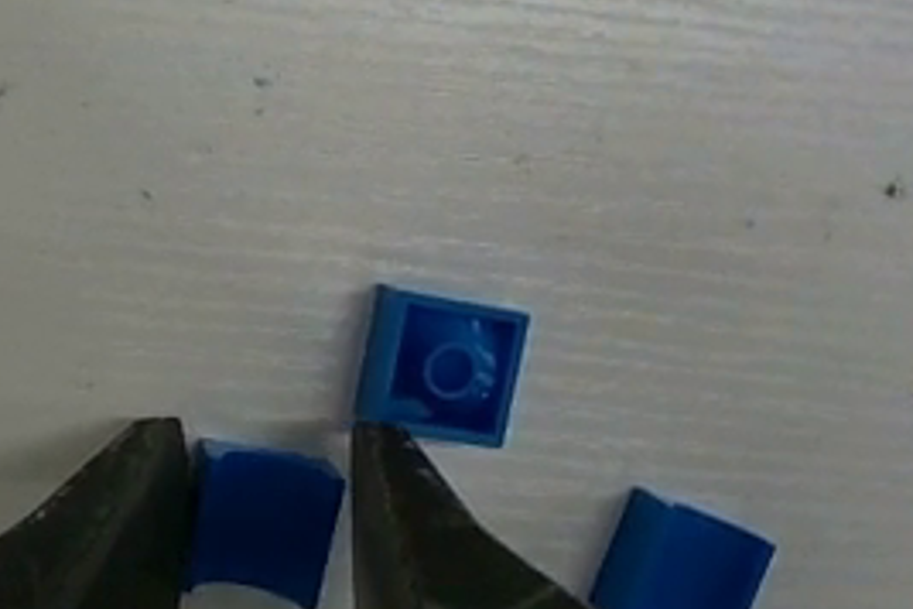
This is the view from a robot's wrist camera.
Q: Seen from the camera, which direction should I sweep my arm to get from the blue plastic arch brick @ (265, 525) over to the small blue brick @ (439, 371): right or left? Answer in JSON.
A: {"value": "right"}
Q: If the blue plastic arch brick @ (265, 525) and the small blue brick @ (439, 371) are sorted by x with reverse=False, which ends up last, the blue plastic arch brick @ (265, 525) or the small blue brick @ (439, 371)? Answer in JSON.
A: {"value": "the small blue brick"}
